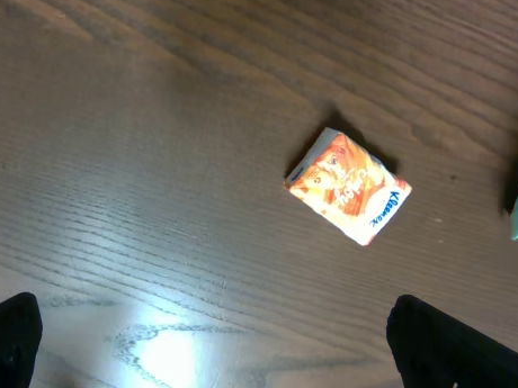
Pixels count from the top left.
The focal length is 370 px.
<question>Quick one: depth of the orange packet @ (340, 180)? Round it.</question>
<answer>25 centimetres</answer>
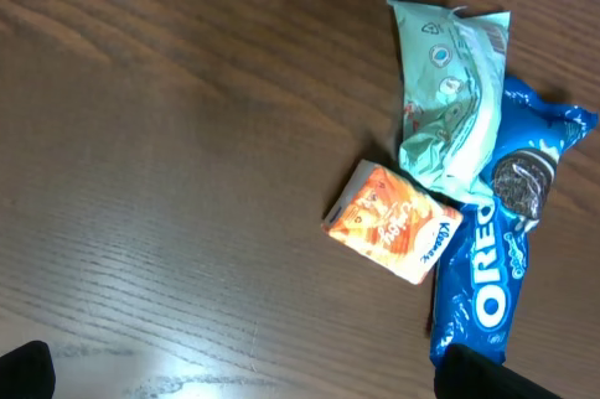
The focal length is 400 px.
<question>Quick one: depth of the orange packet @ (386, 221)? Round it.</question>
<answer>25 centimetres</answer>
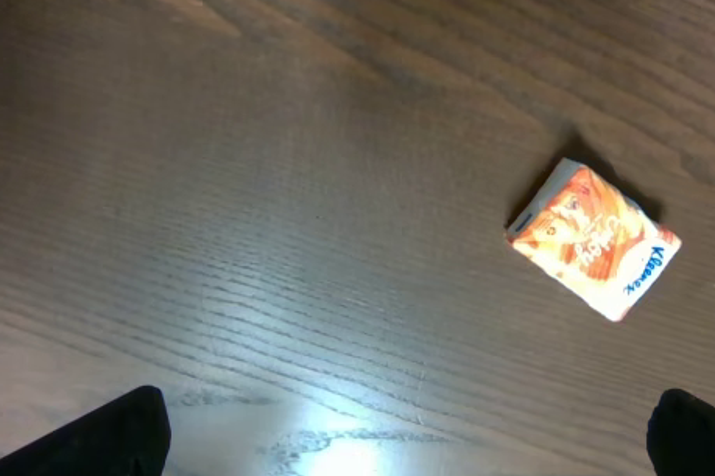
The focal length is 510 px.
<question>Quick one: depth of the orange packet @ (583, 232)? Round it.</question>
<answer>25 centimetres</answer>
